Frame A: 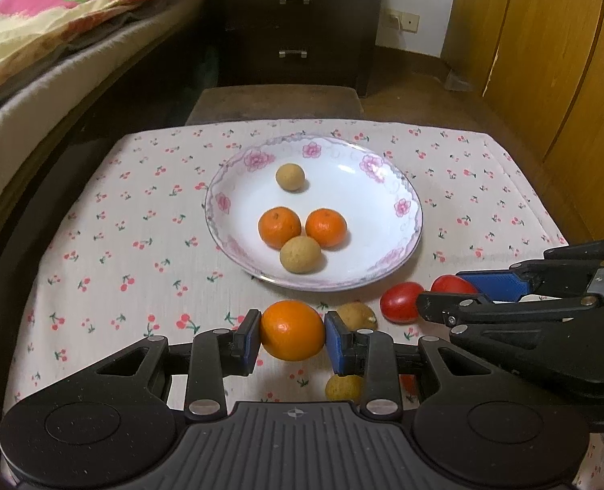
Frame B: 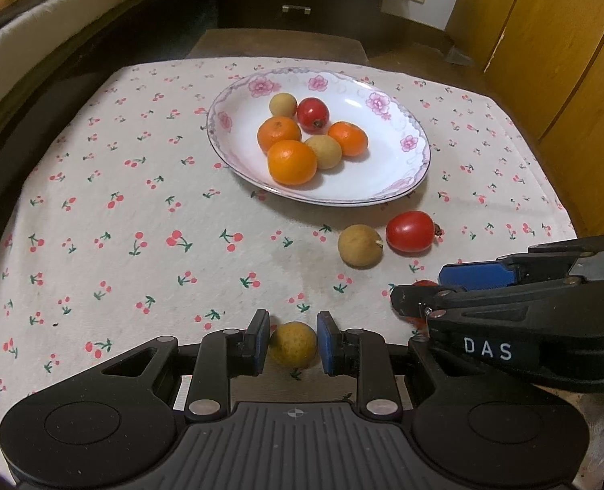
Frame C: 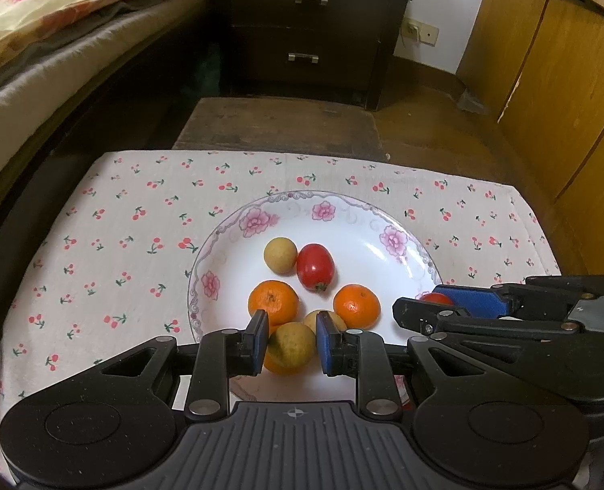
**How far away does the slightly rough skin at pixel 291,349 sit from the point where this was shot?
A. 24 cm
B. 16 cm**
B.

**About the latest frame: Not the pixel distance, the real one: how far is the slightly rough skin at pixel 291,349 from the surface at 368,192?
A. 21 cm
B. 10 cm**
A.

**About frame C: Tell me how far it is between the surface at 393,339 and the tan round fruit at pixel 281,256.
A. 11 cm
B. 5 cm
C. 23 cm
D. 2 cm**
A.

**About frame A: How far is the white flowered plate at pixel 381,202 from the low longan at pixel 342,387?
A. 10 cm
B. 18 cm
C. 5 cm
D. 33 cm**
B.

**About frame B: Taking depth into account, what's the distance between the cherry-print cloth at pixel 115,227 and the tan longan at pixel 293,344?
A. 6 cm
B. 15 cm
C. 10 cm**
B.

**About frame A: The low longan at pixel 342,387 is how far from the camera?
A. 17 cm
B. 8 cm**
A.

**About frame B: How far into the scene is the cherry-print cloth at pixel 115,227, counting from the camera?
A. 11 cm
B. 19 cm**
B.

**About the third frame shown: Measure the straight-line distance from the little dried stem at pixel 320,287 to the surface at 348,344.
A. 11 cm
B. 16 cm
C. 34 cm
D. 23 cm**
A.

